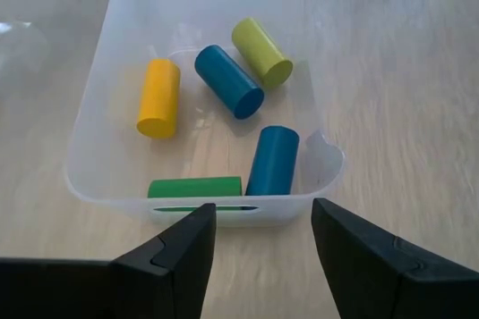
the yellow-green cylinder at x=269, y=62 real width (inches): 1
